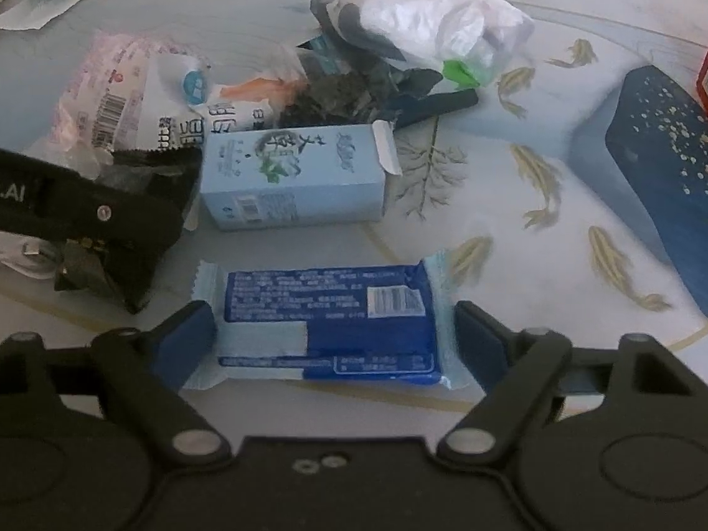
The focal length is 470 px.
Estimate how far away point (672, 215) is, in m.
0.19
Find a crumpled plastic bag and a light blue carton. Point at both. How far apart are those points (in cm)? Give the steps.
Crumpled plastic bag: at (420, 18), depth ≈ 17.3 cm
Light blue carton: at (295, 176), depth ≈ 17.3 cm
Difference across the image ≈ 8.0 cm
Depth difference = 17.3 - 17.3 = 0.0 cm
Straight-line distance = √(difference across the image² + depth difference²) = √(8.0² + 0.0²) = 8.0 cm
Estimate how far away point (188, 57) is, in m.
0.22
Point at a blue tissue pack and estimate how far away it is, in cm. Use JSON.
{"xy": [330, 316], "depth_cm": 13.9}
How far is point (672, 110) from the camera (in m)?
0.23
